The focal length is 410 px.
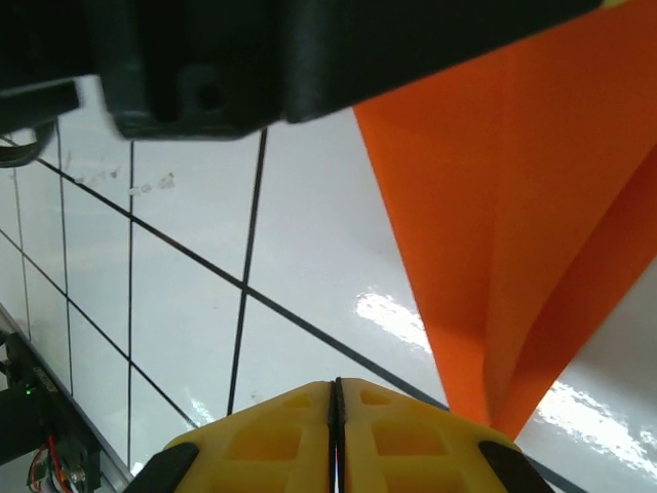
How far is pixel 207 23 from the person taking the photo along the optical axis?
47 millimetres

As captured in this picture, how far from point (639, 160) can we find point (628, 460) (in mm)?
71

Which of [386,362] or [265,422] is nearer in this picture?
[265,422]

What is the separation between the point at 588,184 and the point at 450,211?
3.4 centimetres

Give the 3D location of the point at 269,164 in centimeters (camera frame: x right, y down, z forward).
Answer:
(-2.3, -3.3, 15.6)

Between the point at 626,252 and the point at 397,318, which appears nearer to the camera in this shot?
the point at 626,252

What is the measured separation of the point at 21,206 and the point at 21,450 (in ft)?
0.70

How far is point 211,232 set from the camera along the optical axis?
186mm

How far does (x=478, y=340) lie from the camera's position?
11.5 centimetres

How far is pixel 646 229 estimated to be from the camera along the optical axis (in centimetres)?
8.6

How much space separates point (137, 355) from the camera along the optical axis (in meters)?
0.26

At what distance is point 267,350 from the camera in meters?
0.18

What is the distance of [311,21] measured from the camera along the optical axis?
4.1 cm

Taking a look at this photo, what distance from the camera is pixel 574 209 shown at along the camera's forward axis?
9.4 cm

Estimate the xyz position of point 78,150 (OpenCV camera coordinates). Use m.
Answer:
(-0.162, -0.065, 0.260)

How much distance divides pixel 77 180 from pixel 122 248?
0.219 feet

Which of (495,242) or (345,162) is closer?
(495,242)
